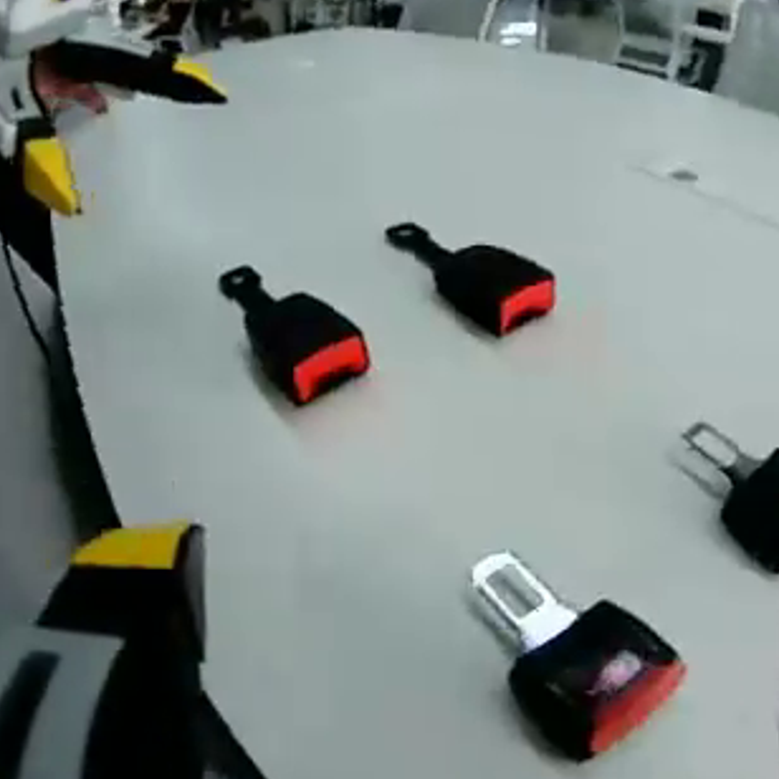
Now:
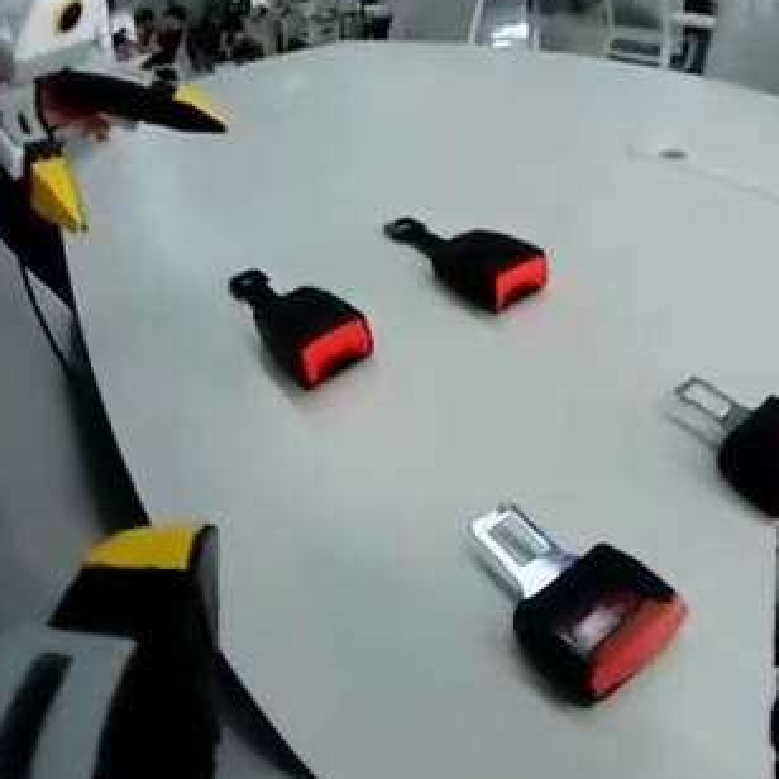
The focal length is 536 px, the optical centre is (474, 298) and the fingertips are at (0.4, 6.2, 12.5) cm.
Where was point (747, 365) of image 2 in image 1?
[751, 407]
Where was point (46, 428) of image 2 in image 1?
[22, 421]
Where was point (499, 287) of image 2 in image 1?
[504, 309]
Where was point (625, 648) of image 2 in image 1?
[624, 709]
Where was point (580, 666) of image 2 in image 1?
[578, 726]
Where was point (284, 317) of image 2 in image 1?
[276, 324]
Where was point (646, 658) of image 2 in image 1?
[644, 719]
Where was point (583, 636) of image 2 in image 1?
[583, 694]
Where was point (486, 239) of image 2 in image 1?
[493, 254]
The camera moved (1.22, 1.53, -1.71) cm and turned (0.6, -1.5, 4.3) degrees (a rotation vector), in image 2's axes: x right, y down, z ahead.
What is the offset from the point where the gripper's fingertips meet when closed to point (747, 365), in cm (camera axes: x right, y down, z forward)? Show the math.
In image 1: (751, 407)
Lens distortion: too large to triangulate
Depth by eye ≈ 28.9 cm
Right of the camera ≈ 16.3 cm
Down from the camera ≈ 4.0 cm
Offset = (right, down, depth) - fingertips = (16.3, 4.0, 28.9) - (0.4, 6.2, 12.5) = (15.9, -2.2, 16.4) cm
Would the fingertips close on that exact spot? no
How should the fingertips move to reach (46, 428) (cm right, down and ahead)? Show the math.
In image 1: (22, 421)
Lens distortion: too large to triangulate
Depth by eye ≈ 22.8 cm
Right of the camera ≈ -24.6 cm
Down from the camera ≈ 7.5 cm
Offset = (right, down, depth) - fingertips = (-24.6, 7.5, 22.8) - (0.4, 6.2, 12.5) = (-25.0, 1.3, 10.3) cm
Would the fingertips close on that exact spot? no
